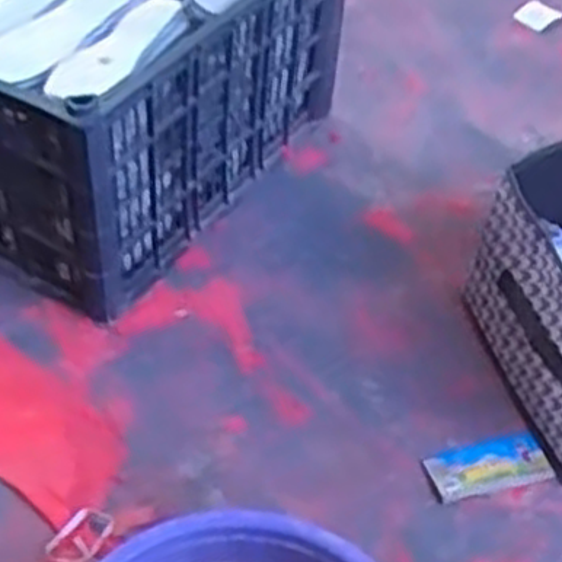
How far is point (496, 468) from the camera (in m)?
1.03
